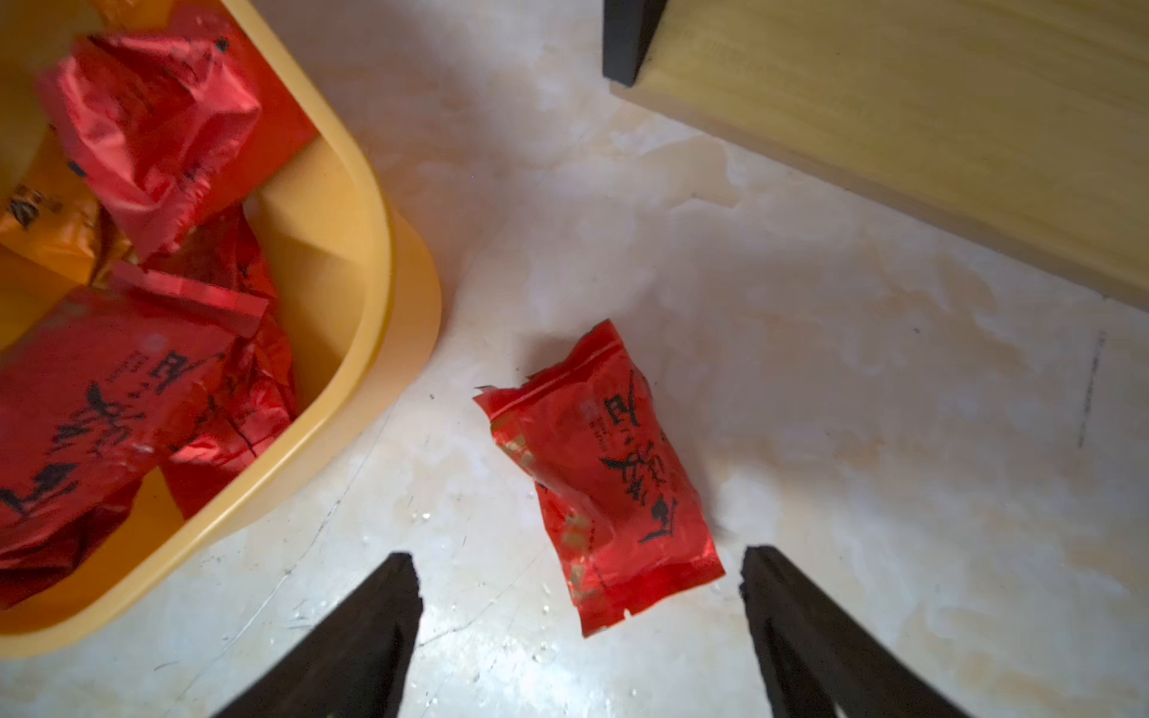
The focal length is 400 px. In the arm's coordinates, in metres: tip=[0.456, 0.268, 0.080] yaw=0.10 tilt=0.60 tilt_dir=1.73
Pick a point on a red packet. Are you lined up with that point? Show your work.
Red packet: pixel (576, 429)
Going straight down, the gripper lands at: (583, 531)
Offset right in the image ≈ -0.002 m
Offset up in the image ≈ 0.031 m
Image right, in the arm's axes = (cos(yaw), sin(yaw)) = (cos(0.10), sin(0.10)) = (0.995, 0.100)
Image up, in the arm's axes = (-sin(yaw), cos(yaw)) = (-0.100, 0.995)
Move = offset right · image right + offset up · image up = -0.002 · (0.995, 0.100) + 0.031 · (-0.100, 0.995) = (-0.005, 0.031) m
New position = tip + move = (0.456, 0.268) + (-0.005, 0.031) = (0.451, 0.299) m
Length of the move = √((-0.005)² + 0.031²) = 0.031 m
Lined up (within 0.02 m)? 0.031 ≥ 0.02, so no
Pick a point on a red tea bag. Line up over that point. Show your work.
Red tea bag: pixel (173, 110)
Going straight down, the gripper lands at: (583, 531)
Offset right in the image ≈ -0.143 m
Offset up in the image ≈ 0.132 m
Image right, in the arm's axes = (cos(yaw), sin(yaw)) = (cos(0.10), sin(0.10)) = (0.995, 0.100)
Image up, in the arm's axes = (-sin(yaw), cos(yaw)) = (-0.100, 0.995)
Move = offset right · image right + offset up · image up = -0.143 · (0.995, 0.100) + 0.132 · (-0.100, 0.995) = (-0.155, 0.117) m
New position = tip + move = (0.456, 0.268) + (-0.155, 0.117) = (0.301, 0.385) m
Length of the move = √((-0.155)² + 0.117²) = 0.194 m
Lined up to begin with (within 0.02 m)? 0.194 ≥ 0.02, so no
